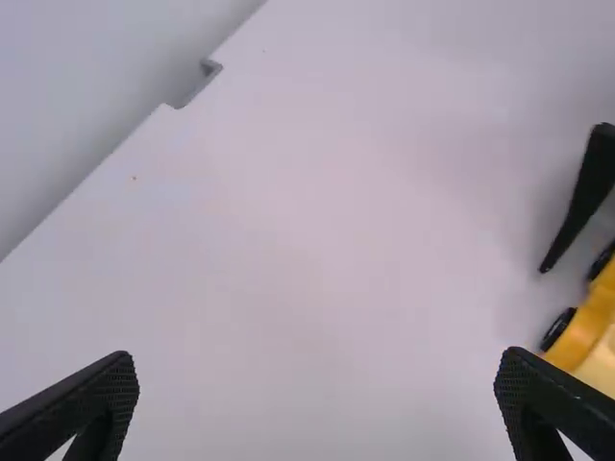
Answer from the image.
Q: Measure how far the wheeled yellow car @ (588,322) is from the gripper's fingertips.
(A) 10.4 cm
(B) 14.8 cm
A: (B) 14.8 cm
